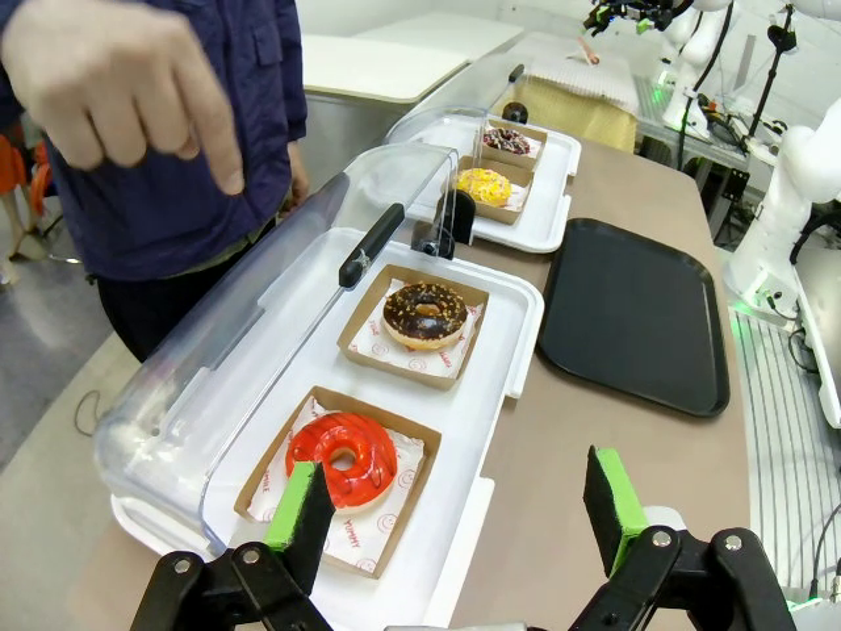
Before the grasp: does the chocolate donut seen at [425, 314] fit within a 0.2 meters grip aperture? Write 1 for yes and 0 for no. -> 1
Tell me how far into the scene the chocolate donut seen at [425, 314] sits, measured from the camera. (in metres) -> 0.527
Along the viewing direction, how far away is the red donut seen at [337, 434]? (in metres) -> 0.396
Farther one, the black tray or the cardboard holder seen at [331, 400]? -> black tray
